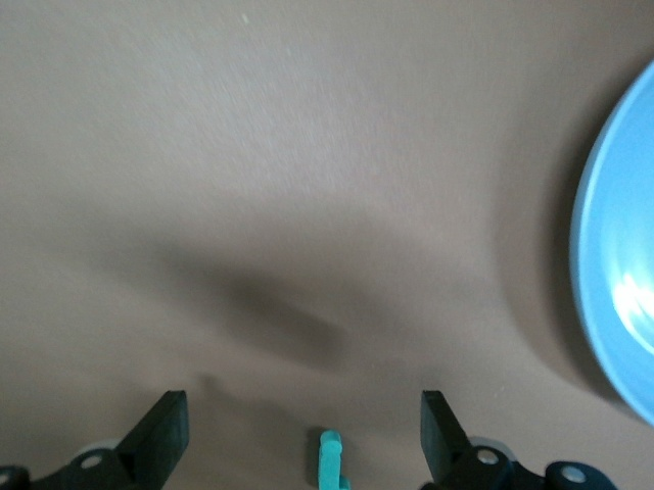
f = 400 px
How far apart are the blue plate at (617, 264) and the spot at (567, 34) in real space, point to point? 10.2 cm.
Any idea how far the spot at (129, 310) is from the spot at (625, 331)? 22.0 cm.
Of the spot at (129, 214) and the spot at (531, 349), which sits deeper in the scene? The spot at (531, 349).
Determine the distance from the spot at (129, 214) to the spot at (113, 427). 9.4 cm.
